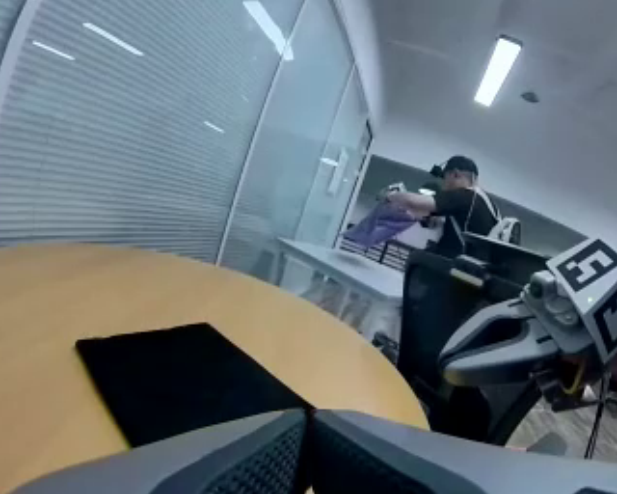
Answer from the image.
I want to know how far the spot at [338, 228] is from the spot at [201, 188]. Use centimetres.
They're about 311.6 cm apart.
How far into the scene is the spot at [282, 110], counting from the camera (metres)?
The camera is 1.611 m from the spot at [282, 110].
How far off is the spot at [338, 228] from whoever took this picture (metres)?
Approximately 4.204 m.
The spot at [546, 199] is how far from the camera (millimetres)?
3779 mm or so.
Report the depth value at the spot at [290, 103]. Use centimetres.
166.2 cm, roughly.
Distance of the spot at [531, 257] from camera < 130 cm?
yes
